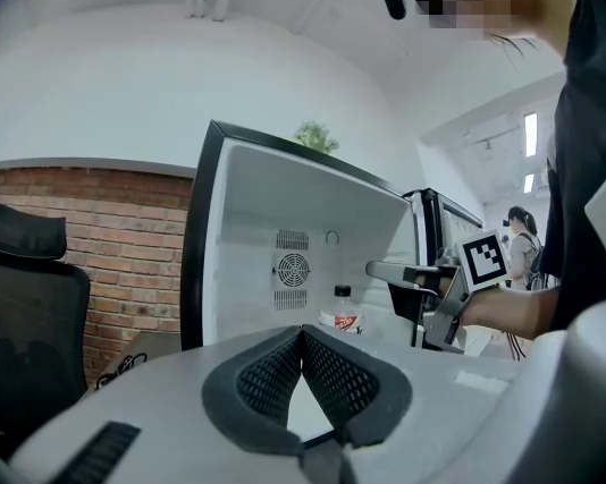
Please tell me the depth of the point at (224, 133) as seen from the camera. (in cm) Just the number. 17.2
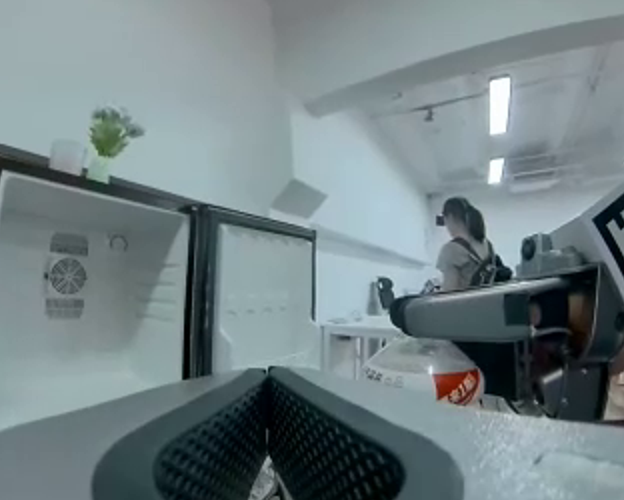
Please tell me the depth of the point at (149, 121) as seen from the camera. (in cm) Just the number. 105.4
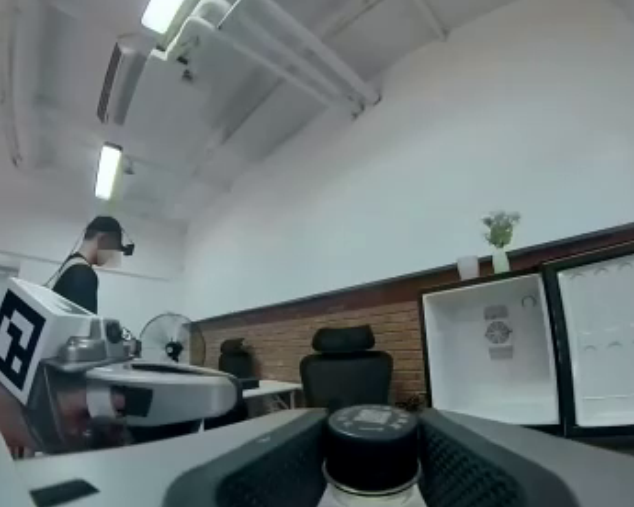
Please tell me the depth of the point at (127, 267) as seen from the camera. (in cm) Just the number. 407.8
